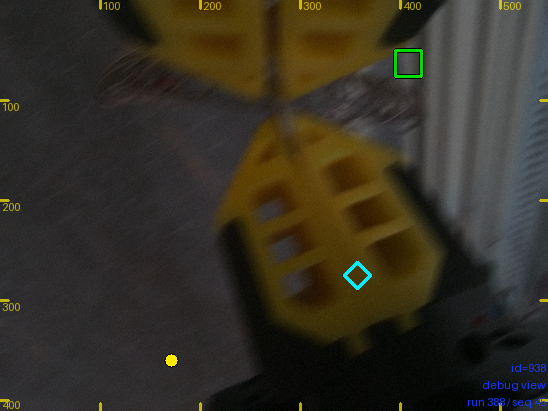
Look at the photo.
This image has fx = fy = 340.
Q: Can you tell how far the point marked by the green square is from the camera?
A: Approx. 10.3 in.
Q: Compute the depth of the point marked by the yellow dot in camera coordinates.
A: Approx. 14.7 in.
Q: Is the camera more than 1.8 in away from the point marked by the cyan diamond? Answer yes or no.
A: Yes.
